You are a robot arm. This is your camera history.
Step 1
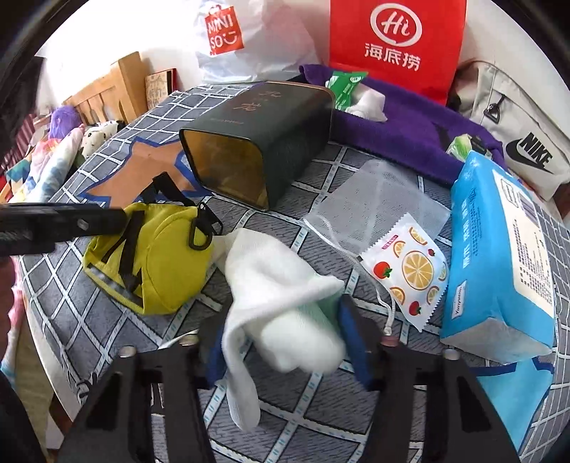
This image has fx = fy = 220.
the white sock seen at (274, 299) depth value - 0.094 metres
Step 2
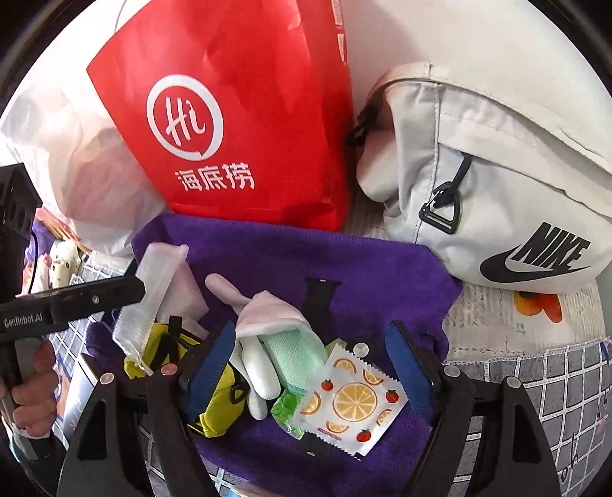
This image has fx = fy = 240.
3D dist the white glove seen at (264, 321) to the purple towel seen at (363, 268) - 0.099 metres
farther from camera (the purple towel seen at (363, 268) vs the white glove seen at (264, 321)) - the purple towel
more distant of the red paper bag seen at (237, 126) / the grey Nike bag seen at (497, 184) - the red paper bag
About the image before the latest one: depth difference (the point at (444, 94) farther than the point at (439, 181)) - 0.059 metres
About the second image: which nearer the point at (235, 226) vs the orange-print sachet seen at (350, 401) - the orange-print sachet seen at (350, 401)
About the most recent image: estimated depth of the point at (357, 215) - 0.257 metres
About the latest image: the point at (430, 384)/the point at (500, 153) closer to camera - the point at (430, 384)
